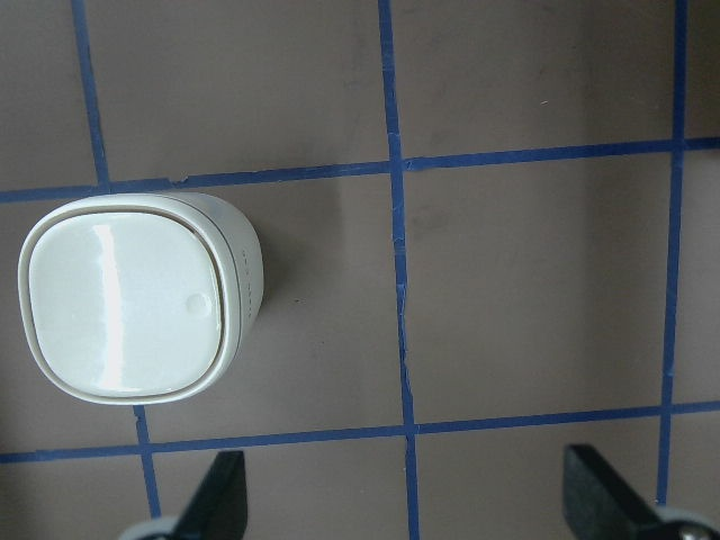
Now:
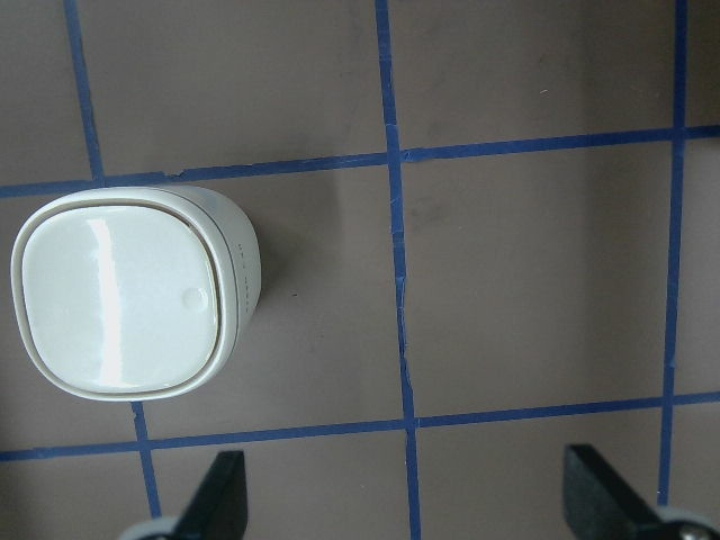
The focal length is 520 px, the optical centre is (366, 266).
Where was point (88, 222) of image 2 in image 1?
[94, 228]
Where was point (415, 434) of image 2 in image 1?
[415, 441]
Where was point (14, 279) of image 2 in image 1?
[20, 283]
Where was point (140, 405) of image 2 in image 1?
[142, 409]
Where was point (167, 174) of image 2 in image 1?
[171, 181]
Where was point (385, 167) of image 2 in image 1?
[387, 175]
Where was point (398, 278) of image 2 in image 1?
[399, 285]
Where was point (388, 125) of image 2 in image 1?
[391, 134]
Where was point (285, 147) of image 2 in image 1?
[288, 155]
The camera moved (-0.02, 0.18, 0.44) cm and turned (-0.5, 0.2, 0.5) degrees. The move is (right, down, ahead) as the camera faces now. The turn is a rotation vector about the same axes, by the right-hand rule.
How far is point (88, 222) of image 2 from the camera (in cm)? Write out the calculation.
Match in image 1: (94, 228)
Lens distortion: small
Without the rotation = (94, 228) rotated by (0.5, -0.2, -0.5) degrees = (91, 226)
Disparity in y = 226 - 222 = 4 px, too small to triangulate
Depth ≈ 29.4 cm
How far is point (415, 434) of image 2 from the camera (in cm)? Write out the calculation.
Match in image 1: (415, 441)
Lens distortion: small
Without the rotation = (415, 441) rotated by (0.5, -0.2, -0.5) degrees = (415, 435)
Disparity in y = 435 - 434 = 1 px, too small to triangulate
Depth ≈ 47.5 cm
